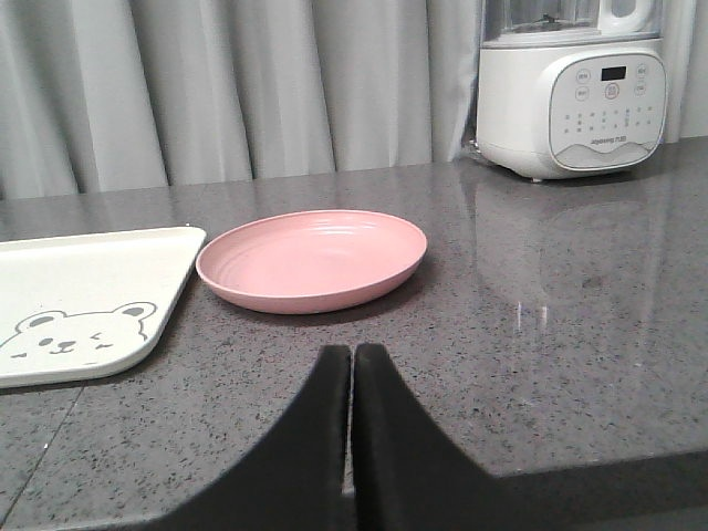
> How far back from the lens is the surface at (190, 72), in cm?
80.2 centimetres.
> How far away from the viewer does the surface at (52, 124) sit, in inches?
31.4 inches.
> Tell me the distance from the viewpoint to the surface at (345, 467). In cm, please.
25.2 centimetres.
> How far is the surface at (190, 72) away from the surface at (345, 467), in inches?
27.5 inches.
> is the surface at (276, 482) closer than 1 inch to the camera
No.
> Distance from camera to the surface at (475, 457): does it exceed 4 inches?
Yes.
